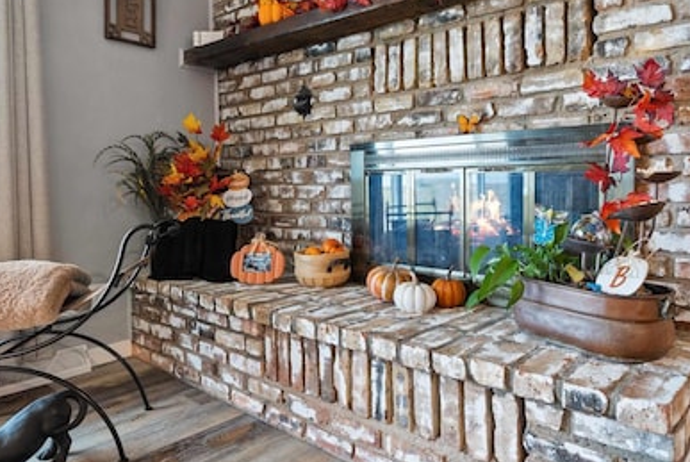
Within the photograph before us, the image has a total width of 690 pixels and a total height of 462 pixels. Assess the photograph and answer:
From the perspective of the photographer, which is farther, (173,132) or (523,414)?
(173,132)

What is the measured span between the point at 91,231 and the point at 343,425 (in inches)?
68.1

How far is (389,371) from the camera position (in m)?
1.54

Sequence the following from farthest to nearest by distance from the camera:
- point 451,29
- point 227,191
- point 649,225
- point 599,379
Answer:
point 227,191, point 451,29, point 649,225, point 599,379

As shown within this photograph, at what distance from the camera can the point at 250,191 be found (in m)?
2.69

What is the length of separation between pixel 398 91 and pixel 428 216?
556mm

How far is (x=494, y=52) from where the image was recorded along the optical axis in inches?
71.7

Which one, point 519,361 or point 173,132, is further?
point 173,132

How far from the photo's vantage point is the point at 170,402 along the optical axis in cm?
214

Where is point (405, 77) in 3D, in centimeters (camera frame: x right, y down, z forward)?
(26, -66, 212)

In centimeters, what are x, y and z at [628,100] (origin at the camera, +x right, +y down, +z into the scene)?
(76, -35, 133)

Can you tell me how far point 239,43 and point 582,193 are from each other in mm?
1787

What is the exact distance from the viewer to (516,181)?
185cm

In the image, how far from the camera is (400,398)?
4.97ft

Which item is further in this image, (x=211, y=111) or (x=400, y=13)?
(x=211, y=111)

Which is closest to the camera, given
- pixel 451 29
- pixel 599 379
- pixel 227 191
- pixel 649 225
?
pixel 599 379

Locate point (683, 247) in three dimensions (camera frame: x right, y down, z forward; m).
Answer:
(1.00, 0.04, 1.48)

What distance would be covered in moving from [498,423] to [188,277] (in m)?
1.64

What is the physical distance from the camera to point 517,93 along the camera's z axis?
5.87ft

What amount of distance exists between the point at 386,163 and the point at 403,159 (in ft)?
0.32

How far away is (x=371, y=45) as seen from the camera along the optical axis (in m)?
2.23

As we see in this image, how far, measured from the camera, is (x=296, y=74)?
2.56 metres

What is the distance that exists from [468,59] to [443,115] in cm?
23
